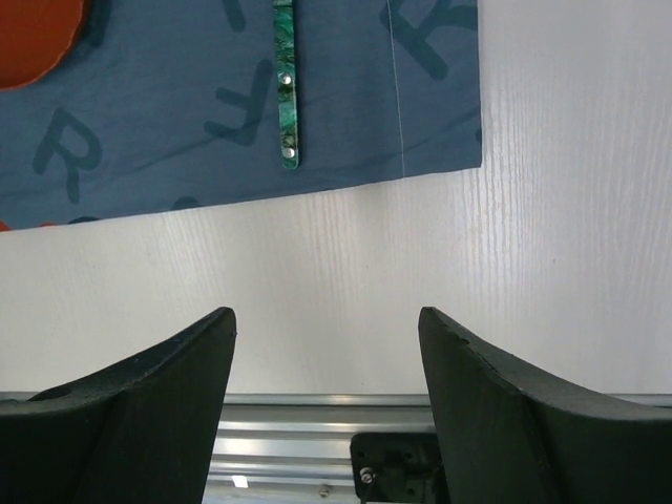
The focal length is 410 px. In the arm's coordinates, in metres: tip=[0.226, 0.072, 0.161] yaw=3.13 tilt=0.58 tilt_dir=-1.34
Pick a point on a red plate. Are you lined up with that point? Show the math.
Red plate: at (40, 30)
Going straight down, the gripper lands at: (361, 219)
Error right in the image ≈ -0.218 m
Error up in the image ≈ 0.123 m
Image right, in the arm's axes = (cos(yaw), sin(yaw)) = (cos(3.13), sin(3.13)) = (-1.000, 0.012)
Image up, in the arm's axes = (-sin(yaw), cos(yaw)) = (-0.012, -1.000)
Move = error right * image right + error up * image up = -0.218 * (-1.000, 0.012) + 0.123 * (-0.012, -1.000) = (0.217, -0.126) m
Target = tip + move = (0.226, 0.072) + (0.217, -0.126) = (0.443, -0.054) m
Length of the move = sqrt(0.217^2 + (-0.126)^2) = 0.251 m
Lined up (within 0.02 m)? 0.251 >= 0.02, so no
